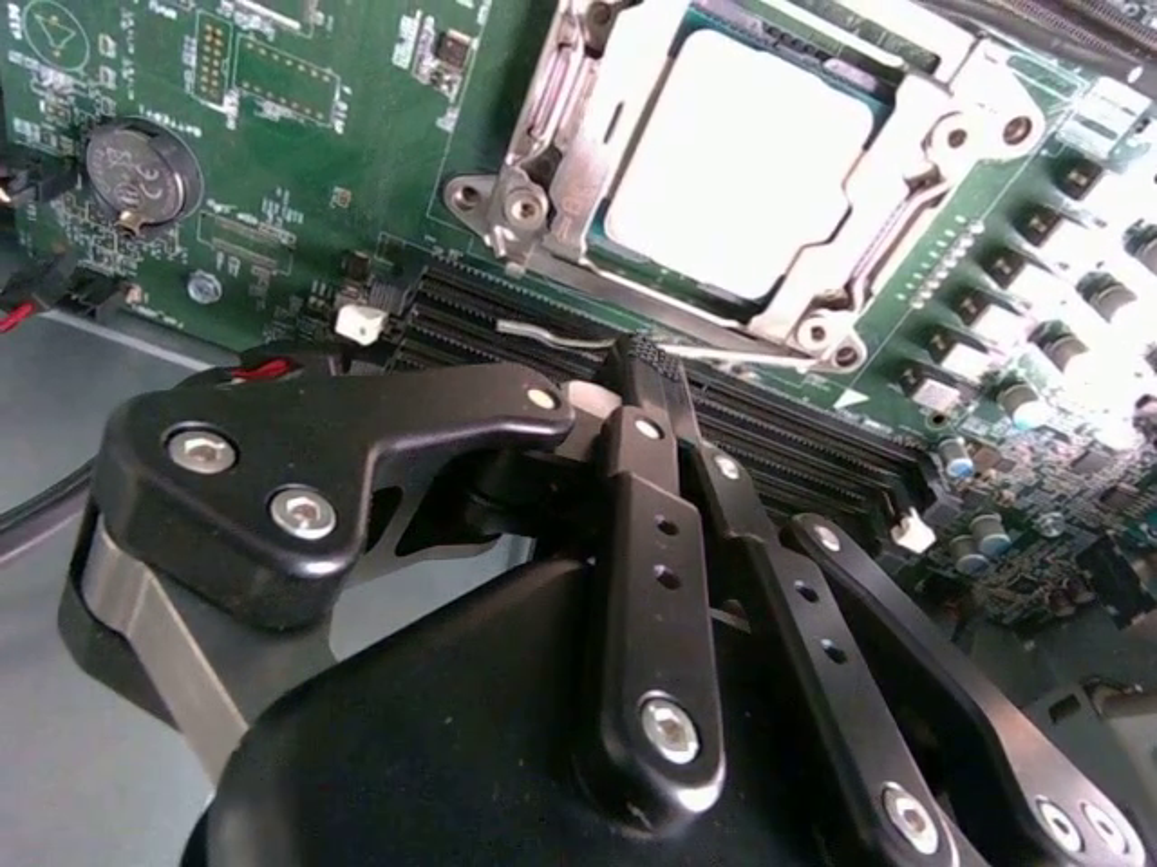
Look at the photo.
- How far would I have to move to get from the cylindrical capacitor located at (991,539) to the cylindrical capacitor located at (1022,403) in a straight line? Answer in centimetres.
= 4.4
